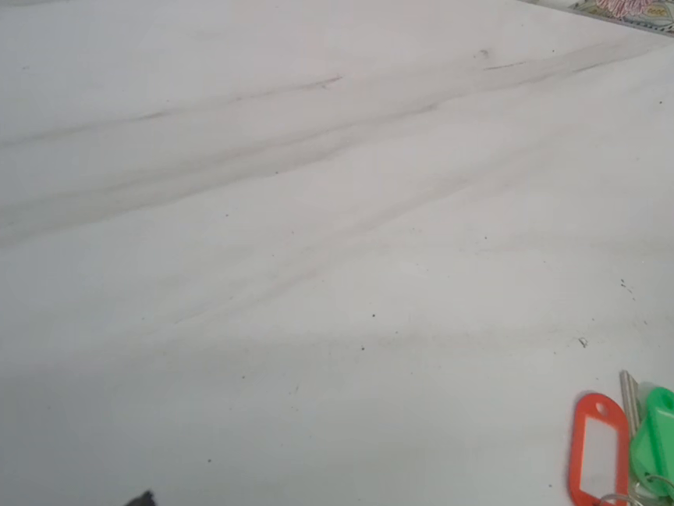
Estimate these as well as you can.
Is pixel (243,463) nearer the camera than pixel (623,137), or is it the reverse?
pixel (243,463)
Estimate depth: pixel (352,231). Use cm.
approximately 23.3 centimetres
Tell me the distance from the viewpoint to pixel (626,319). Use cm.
approximately 24.0 centimetres
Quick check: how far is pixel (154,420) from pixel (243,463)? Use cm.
approximately 3.0 centimetres
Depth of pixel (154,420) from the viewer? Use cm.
approximately 17.6 centimetres
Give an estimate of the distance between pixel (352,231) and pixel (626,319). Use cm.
approximately 14.0 centimetres
